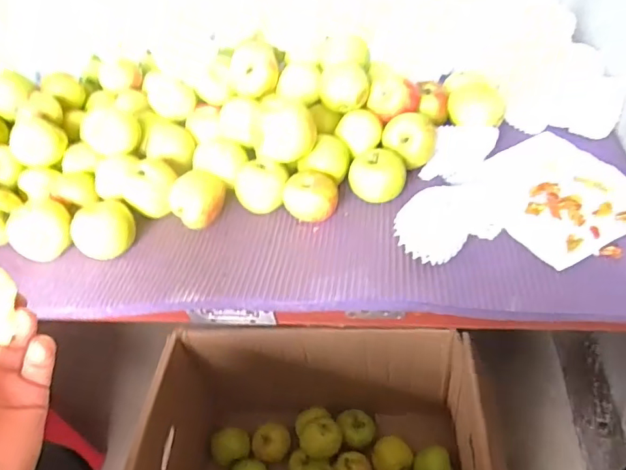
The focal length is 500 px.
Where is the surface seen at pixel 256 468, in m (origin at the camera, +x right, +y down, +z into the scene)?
(-0.086, 0.354, 0.753)

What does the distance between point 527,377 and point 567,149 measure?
42.6cm

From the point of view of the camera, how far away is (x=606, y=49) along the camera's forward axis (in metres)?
0.62

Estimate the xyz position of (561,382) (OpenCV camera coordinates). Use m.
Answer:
(0.419, 0.250, 0.832)

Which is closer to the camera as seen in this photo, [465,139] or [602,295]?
[602,295]

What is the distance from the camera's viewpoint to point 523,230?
1.679ft

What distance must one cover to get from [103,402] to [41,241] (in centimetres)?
43.6

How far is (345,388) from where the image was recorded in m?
0.81

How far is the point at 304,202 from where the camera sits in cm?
54.2

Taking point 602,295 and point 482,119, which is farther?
point 482,119

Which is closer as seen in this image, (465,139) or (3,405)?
(3,405)

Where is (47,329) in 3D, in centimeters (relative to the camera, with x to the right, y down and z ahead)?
(-43.4, 15.5, 81.6)

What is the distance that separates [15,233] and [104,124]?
176 mm

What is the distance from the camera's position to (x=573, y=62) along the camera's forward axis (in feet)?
2.10

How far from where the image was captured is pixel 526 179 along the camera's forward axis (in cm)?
56.5

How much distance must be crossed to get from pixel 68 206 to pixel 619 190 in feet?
2.08

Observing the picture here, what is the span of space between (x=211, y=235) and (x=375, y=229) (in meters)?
0.19

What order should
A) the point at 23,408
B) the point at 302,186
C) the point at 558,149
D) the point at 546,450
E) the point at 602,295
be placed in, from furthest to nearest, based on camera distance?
the point at 546,450 > the point at 558,149 > the point at 302,186 > the point at 602,295 > the point at 23,408

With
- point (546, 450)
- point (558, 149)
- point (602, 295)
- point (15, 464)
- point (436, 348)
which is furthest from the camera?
point (546, 450)

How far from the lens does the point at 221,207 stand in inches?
23.10

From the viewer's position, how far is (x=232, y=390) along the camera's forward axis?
2.643ft

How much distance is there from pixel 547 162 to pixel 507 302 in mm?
213

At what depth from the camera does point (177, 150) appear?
647 mm
